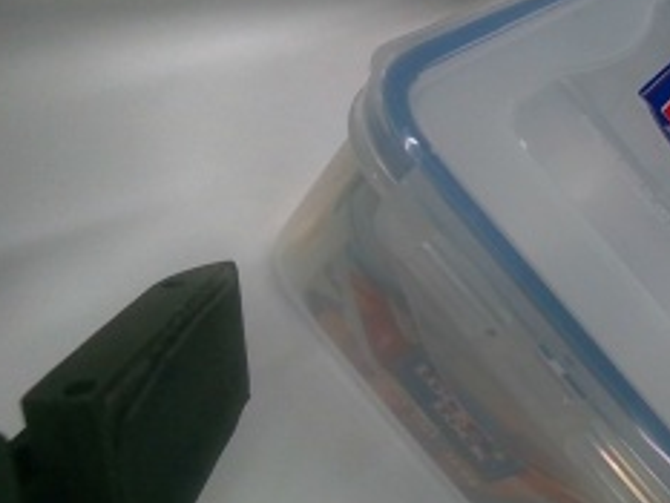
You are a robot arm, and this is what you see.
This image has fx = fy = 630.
Compute the depth of the spot at pixel <136, 202> in camera coordinates. In inches, please.
6.1
Tell me how far into the scene the spot at pixel <401, 432> sits, measured from the camera. In inches, please.
6.3
Estimate the camera's range to the spot at pixel <173, 475>. In inches, please.
3.2
I'd like the distance from the camera to the spot at pixel <64, 50>. In inches, please.
6.5
Tell me the distance from the camera to the spot at pixel <320, 314>. In inches, please.
6.3
